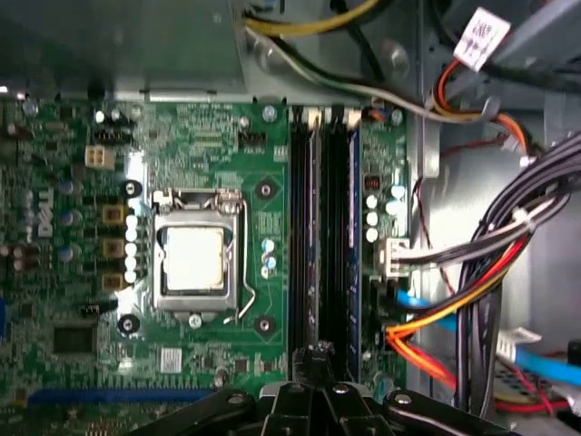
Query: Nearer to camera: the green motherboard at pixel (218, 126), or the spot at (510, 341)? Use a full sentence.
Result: Between the green motherboard at pixel (218, 126) and the spot at (510, 341), the lens is nearest to the spot at (510, 341).
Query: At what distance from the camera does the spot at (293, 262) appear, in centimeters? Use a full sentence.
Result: From the viewpoint of this photo, the spot at (293, 262) is 19.9 cm away.
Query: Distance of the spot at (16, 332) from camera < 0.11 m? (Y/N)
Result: N
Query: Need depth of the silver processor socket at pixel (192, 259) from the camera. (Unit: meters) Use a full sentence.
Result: The silver processor socket at pixel (192, 259) lies at roughly 0.194 m from the camera.
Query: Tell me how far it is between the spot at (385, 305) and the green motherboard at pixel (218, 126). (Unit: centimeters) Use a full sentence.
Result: As the crow flies, the spot at (385, 305) to the green motherboard at pixel (218, 126) is 13.1 cm.
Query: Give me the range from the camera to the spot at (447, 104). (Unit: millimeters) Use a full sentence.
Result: Measured from the camera, the spot at (447, 104) is 185 mm away.
